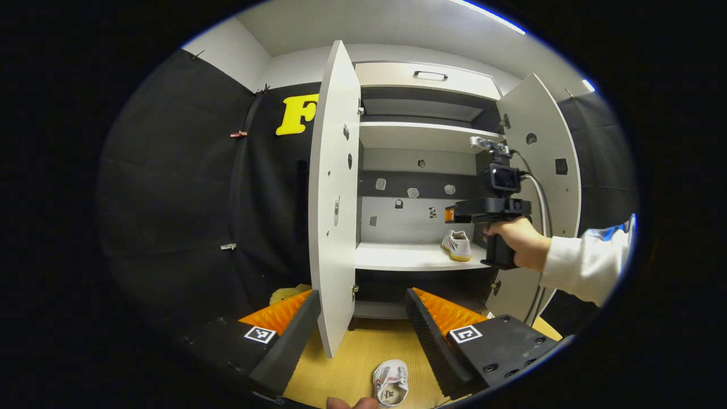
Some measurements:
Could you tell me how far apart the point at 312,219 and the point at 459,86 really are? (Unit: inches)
Roughly 24.7 inches
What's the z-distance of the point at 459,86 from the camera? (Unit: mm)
Roughly 405 millimetres
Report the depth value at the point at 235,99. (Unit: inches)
Roughly 27.8 inches
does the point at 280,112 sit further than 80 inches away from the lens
No
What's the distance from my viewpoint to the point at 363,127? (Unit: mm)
Roughly 497 millimetres
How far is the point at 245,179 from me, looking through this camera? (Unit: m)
Roughly 0.846 metres
